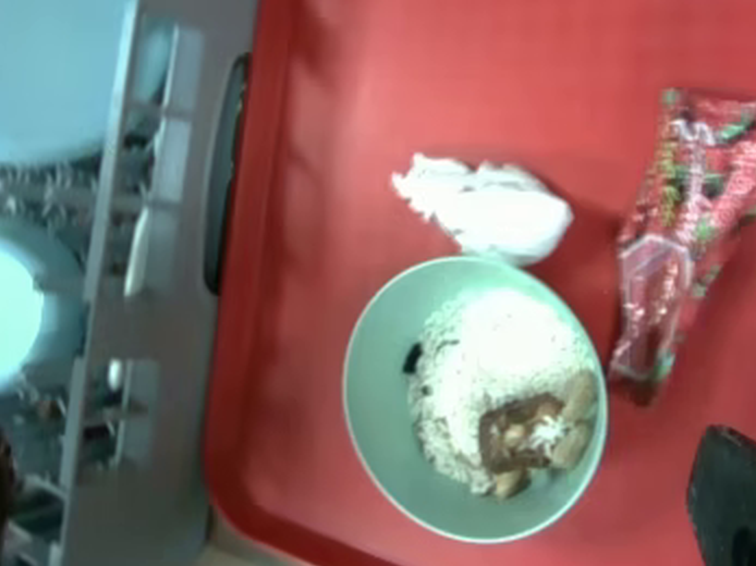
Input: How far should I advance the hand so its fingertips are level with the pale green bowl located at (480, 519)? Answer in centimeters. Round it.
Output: About 15 centimeters.
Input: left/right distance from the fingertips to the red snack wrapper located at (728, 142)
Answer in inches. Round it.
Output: Probably 6 inches right.
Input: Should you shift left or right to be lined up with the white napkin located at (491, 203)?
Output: Right, judging by the image.
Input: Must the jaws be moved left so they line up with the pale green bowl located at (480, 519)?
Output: No
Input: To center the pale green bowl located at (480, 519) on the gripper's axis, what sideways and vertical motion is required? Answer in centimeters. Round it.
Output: Move 6 centimeters right and 19 centimeters down.
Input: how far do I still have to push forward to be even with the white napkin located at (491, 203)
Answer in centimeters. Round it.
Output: Something like 22 centimeters.
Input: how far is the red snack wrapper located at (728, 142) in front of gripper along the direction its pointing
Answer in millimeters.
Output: About 207 millimeters along the axis.
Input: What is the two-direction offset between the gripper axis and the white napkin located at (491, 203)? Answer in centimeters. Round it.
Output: Move the gripper 6 centimeters right and 6 centimeters down.
